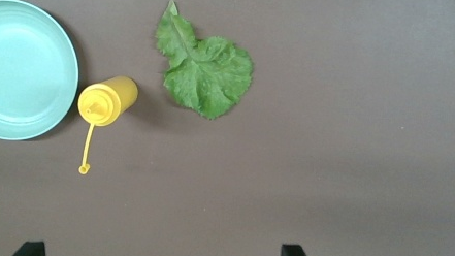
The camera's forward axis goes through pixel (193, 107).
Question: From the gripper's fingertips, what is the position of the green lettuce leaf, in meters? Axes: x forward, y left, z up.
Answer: (0.398, -0.031, 0.102)

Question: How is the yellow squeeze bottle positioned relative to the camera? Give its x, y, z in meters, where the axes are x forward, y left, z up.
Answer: (0.429, 0.095, 0.008)

